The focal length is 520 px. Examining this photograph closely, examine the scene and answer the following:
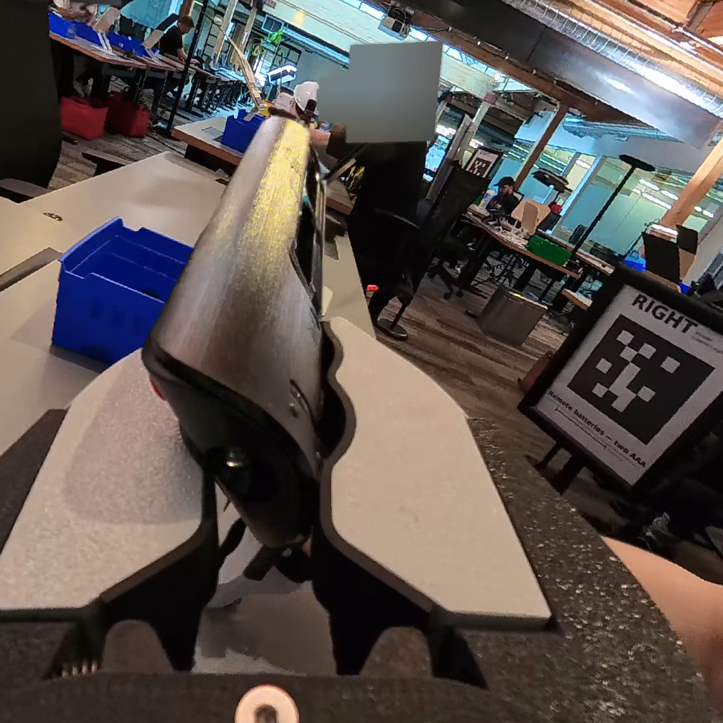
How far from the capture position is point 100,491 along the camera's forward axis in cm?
7.2

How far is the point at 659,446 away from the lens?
2.970ft

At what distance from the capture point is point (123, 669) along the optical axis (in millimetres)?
53

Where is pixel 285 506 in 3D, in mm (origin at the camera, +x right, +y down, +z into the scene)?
(-14, 24, 86)

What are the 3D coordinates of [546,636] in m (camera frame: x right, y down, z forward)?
(0.021, 0.032, 0.067)

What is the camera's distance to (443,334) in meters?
4.071

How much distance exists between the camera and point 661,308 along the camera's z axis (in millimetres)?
903

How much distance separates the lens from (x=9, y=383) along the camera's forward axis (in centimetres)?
44.2

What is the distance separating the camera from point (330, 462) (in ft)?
0.279

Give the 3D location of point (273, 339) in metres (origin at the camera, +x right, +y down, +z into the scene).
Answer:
(-0.016, -0.004, 0.087)

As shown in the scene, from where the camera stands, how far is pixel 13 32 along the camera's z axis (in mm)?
1177

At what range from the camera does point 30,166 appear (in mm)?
1315

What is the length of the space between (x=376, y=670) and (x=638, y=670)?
0.096 feet

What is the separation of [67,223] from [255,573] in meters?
0.743
